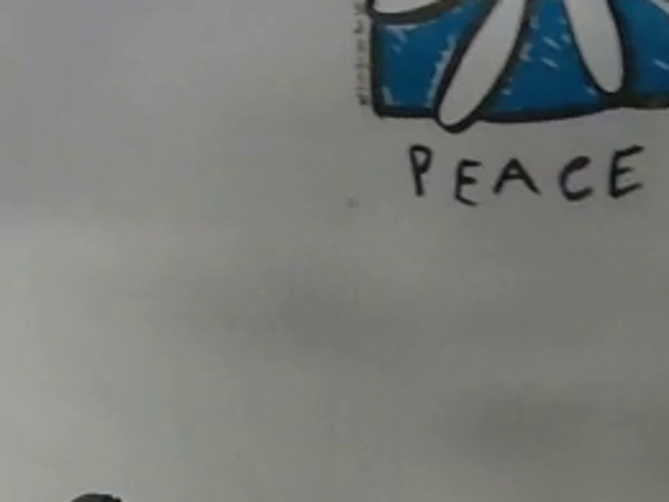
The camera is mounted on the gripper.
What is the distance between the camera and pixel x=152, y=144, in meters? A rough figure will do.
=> 0.24 m
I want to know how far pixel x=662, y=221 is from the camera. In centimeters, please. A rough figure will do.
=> 18 cm
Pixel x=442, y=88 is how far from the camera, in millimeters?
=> 204 mm
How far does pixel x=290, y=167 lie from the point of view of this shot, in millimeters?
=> 224 mm
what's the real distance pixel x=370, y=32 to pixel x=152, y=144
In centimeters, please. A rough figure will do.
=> 6 cm
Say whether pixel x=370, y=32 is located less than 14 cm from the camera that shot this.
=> no
